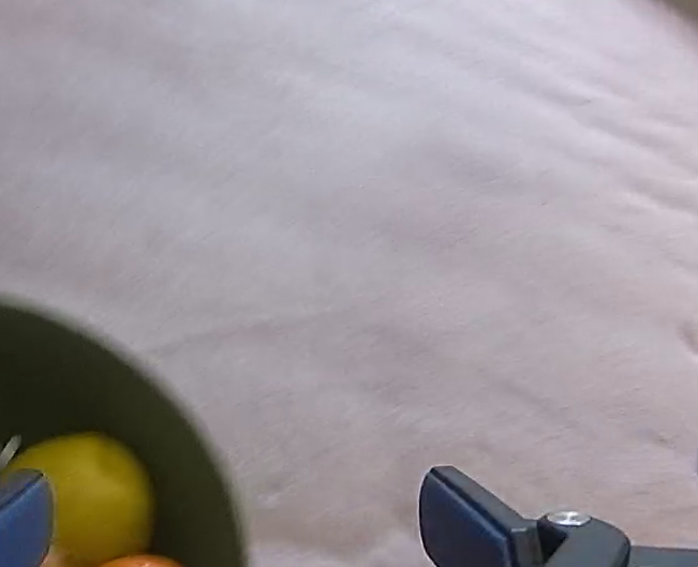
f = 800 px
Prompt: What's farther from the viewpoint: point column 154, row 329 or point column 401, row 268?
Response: point column 401, row 268

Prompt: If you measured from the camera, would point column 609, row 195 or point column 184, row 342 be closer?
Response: point column 184, row 342

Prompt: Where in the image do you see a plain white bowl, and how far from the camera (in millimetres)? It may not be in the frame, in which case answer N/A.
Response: N/A

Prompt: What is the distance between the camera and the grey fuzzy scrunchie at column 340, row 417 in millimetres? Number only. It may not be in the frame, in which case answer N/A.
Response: N/A

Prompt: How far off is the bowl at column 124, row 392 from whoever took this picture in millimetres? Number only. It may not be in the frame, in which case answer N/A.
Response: 285

